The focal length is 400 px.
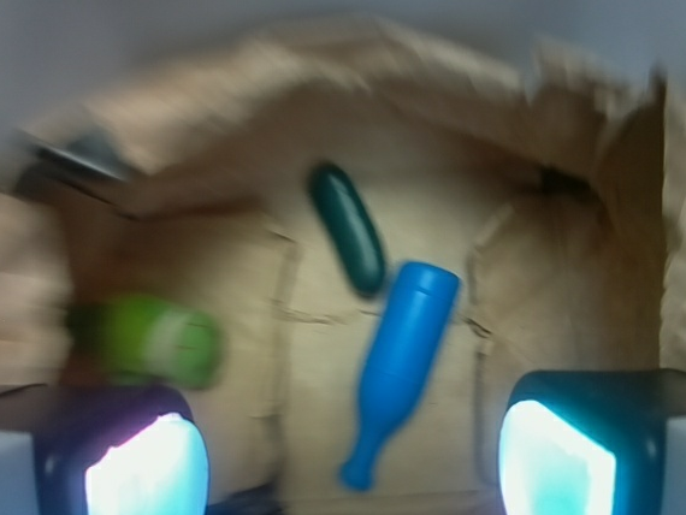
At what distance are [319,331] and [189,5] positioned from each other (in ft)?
0.528

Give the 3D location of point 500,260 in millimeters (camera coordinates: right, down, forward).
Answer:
(84, 2, 212)

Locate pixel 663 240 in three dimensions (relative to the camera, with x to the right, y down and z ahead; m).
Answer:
(0.102, -0.006, 0.122)

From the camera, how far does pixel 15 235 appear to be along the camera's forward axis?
11.5 cm

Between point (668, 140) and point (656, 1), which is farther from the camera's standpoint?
point (656, 1)

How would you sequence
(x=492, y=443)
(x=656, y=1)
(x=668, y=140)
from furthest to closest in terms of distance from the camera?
1. (x=492, y=443)
2. (x=656, y=1)
3. (x=668, y=140)

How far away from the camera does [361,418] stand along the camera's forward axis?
7.57 inches

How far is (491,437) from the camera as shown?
19.9 cm

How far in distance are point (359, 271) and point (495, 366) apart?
8.7cm

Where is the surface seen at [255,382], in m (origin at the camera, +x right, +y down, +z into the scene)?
(-0.046, 0.066, 0.207)

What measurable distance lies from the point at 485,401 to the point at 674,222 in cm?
12.6

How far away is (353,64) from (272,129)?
0.066 meters

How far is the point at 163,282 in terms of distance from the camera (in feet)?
0.715

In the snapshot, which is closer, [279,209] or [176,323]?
[176,323]

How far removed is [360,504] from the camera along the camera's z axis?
7.62 inches

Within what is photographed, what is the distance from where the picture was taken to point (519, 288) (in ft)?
0.693

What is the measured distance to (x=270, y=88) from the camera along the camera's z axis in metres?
0.142

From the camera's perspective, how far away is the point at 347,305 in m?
0.218

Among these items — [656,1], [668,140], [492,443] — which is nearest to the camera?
[668,140]

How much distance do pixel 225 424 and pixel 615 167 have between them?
21.2 cm

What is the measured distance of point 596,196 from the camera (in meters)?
0.196

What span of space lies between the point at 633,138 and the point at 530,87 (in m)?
0.039

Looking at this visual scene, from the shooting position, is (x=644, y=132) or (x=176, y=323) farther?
(x=176, y=323)
